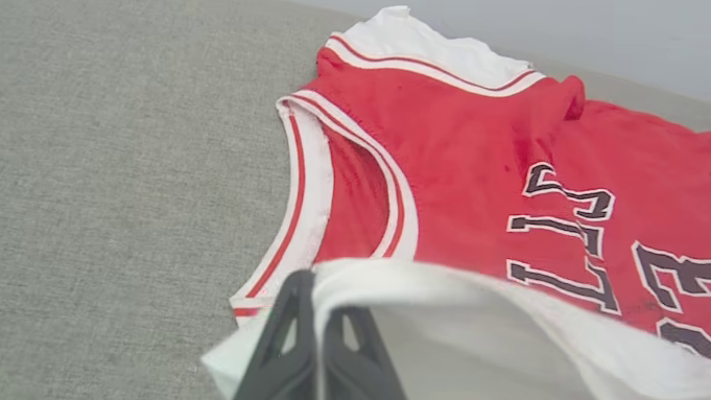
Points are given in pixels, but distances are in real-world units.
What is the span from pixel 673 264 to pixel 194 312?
272 mm

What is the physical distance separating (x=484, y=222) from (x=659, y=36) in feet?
1.699

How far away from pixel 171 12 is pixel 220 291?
247 millimetres

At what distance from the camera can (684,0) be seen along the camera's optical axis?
61.4 centimetres

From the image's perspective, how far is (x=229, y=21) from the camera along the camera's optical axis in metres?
0.388

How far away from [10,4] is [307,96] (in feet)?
0.718

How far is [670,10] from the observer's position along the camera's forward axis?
623 mm

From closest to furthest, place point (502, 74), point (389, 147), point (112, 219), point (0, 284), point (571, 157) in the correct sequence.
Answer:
point (0, 284) < point (112, 219) < point (389, 147) < point (571, 157) < point (502, 74)

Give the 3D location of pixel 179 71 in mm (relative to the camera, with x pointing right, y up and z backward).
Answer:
(-112, 81, -328)

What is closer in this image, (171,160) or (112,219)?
(112,219)

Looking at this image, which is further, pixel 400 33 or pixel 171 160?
pixel 400 33

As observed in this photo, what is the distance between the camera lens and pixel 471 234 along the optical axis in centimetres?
27.4

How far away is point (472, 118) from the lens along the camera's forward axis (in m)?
0.341

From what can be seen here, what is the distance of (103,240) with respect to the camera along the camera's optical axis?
232 mm

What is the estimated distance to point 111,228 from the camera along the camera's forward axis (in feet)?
0.778

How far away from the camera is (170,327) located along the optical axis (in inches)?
8.34

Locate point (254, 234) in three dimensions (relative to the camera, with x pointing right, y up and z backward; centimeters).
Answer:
(-5.1, -1.7, -25.3)

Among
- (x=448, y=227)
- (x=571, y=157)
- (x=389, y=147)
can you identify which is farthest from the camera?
(x=571, y=157)

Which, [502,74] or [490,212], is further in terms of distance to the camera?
[502,74]

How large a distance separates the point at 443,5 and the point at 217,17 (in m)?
0.333

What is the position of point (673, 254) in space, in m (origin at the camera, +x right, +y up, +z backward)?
(0.191, -0.033, -0.307)

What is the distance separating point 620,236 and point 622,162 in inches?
2.98

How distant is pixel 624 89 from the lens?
457 millimetres
